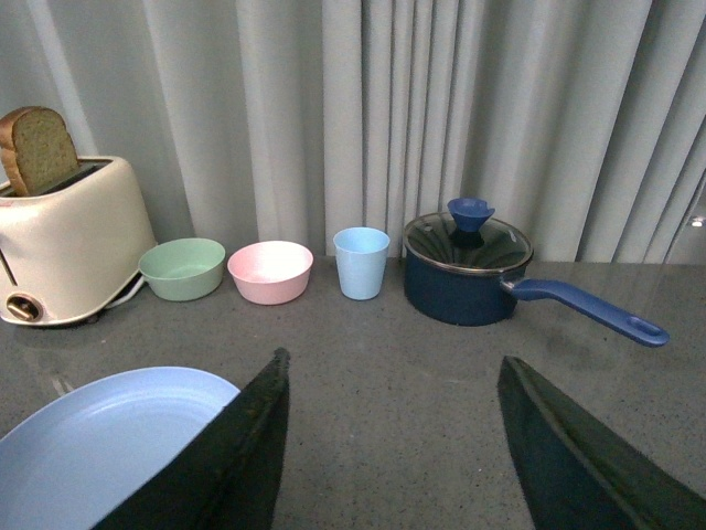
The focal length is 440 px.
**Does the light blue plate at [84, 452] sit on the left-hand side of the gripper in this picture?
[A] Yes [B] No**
A

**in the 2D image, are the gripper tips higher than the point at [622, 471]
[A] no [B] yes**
B

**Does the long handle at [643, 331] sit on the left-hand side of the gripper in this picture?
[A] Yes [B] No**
B

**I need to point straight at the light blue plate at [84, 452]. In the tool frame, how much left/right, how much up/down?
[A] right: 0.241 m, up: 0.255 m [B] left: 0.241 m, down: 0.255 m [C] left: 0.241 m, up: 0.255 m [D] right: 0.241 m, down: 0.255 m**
B

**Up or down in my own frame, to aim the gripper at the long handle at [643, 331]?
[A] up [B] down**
B

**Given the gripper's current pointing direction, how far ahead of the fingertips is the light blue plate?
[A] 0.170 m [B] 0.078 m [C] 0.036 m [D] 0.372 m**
A

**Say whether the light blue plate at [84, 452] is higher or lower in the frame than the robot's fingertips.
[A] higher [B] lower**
B

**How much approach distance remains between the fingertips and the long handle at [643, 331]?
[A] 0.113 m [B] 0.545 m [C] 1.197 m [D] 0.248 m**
D

